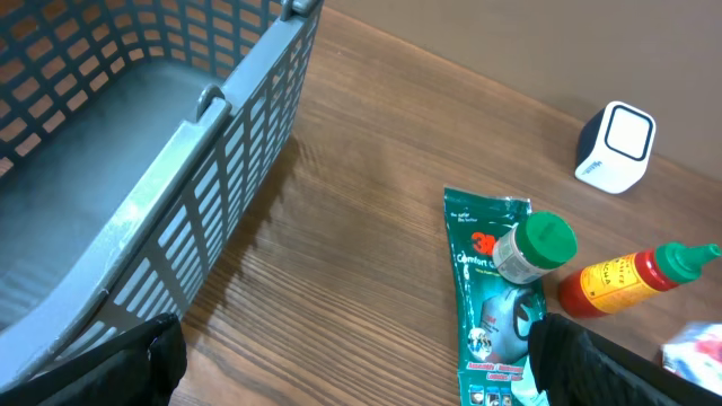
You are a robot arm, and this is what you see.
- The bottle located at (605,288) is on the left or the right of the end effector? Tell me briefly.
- Right, I think.
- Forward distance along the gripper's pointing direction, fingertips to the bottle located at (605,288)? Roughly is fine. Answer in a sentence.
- That'd be 27 cm.
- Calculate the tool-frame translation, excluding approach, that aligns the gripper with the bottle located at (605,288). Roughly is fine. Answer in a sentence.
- It's 28 cm right and 20 cm down in the gripper's frame.
